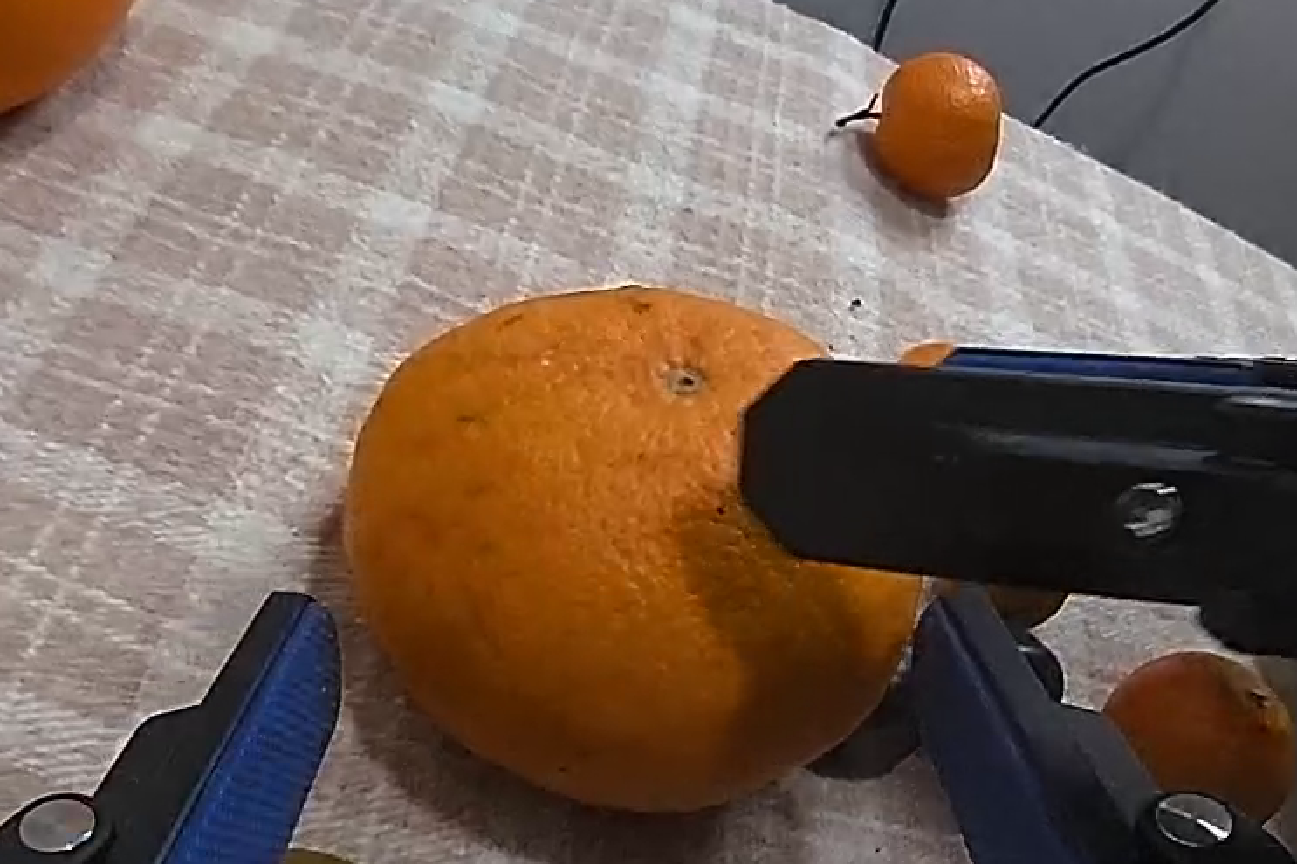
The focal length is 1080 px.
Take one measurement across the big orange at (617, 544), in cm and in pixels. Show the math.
Actual span ≈ 6.5 cm
Opposite edges: (515, 303), (725, 800)
Apparent span = sqrt((725 - 515)^2 + (800 - 303)^2) = 540 px
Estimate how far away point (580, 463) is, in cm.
11.2
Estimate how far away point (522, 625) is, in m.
0.107
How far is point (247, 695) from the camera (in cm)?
9.3
